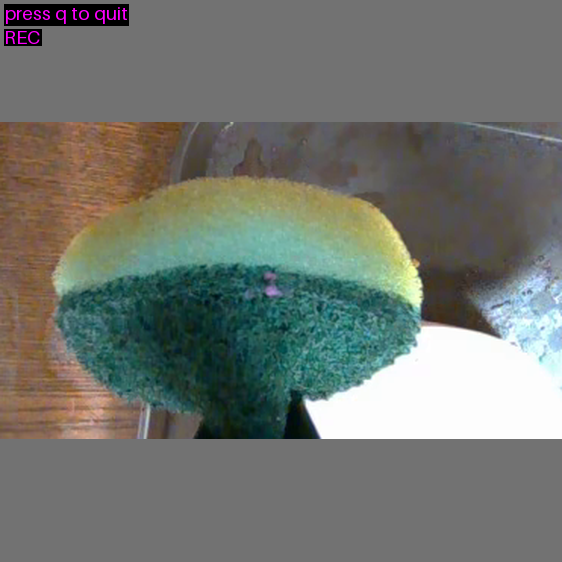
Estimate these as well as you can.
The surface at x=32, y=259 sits 19 centimeters from the camera.
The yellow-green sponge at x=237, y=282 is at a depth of 7 centimeters.
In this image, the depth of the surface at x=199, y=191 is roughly 7 centimeters.
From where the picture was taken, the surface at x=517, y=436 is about 25 centimeters away.
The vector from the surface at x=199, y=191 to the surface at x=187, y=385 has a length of 3 centimeters.
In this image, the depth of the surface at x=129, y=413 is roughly 22 centimeters.
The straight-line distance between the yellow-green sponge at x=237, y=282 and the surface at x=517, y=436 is 23 centimeters.
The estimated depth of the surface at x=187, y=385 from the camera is 8 centimeters.
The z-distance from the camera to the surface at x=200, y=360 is 8 centimeters.
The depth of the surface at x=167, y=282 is 7 centimeters.
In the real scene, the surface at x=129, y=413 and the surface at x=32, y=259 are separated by 8 centimeters, point to point.
